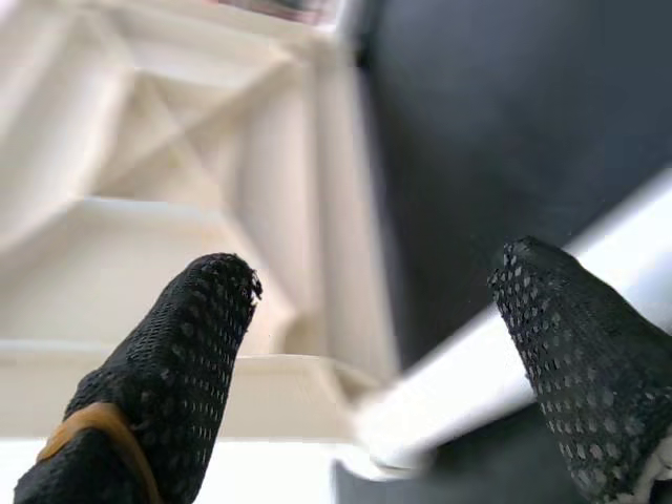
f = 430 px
(1) Check whether the distance from the camera to point (500, 267) is below 5.5 cm. Answer yes or no.
Solution: No
(2) Give me the range from the camera to point (610, 386).
Solution: Its depth is about 6.1 cm.
(3) Taking depth into account, what's the distance between point (500, 267) and point (596, 408)?
Solution: Just about 4.1 cm.
(4) From point (538, 315), how far is point (567, 309)?
Solution: 0.9 cm or so.
(5) Find the difference in distance from the camera, point (527, 303) versus point (596, 408).
Solution: Roughly 2.1 cm farther from the camera.
(6) Depth reading at point (198, 408)?
Solution: Around 6.8 cm.
(7) Estimate the true distance between point (527, 303) and point (198, 408).
Solution: Close to 6.5 cm.
